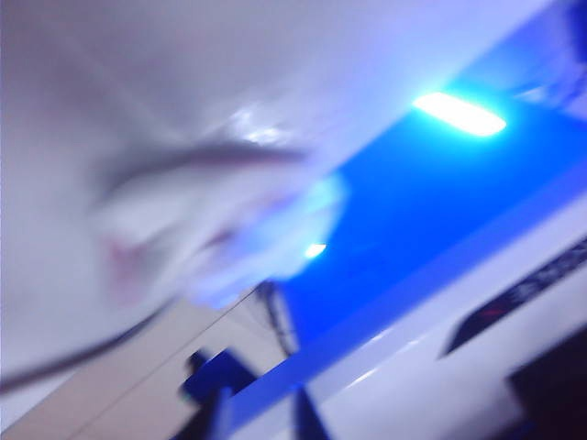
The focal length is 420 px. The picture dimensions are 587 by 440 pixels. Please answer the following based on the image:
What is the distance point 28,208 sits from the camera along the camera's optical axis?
0.129 meters

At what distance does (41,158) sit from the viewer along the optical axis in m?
0.121

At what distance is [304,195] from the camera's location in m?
0.158

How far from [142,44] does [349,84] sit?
0.066 meters

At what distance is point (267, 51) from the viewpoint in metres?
0.123

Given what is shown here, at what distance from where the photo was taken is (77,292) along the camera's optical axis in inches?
6.17

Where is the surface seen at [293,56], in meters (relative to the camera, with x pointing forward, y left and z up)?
(0.127, 0.002, 0.050)

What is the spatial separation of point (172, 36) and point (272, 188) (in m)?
0.059

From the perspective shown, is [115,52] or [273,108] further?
[273,108]

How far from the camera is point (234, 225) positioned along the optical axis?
153 mm

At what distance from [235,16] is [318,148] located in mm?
54

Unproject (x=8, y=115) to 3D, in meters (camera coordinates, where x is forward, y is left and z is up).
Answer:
(0.112, 0.078, 0.028)

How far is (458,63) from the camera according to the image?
156 millimetres

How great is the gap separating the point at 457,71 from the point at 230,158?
0.092 m

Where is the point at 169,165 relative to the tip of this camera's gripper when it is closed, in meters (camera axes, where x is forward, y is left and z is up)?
(0.041, 0.034, 0.056)

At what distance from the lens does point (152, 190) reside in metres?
0.134

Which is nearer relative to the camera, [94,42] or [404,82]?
[94,42]

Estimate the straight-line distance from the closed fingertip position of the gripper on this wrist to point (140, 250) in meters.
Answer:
0.076

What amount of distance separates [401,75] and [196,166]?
0.079m

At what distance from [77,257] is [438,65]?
0.479 ft

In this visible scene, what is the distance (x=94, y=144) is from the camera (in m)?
0.124

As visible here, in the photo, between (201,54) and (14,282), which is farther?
(14,282)

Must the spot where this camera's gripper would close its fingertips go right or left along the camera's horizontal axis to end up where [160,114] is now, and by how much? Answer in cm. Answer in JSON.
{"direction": "left", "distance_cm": 3.3}

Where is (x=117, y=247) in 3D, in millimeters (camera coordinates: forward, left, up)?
(146, 64, -9)
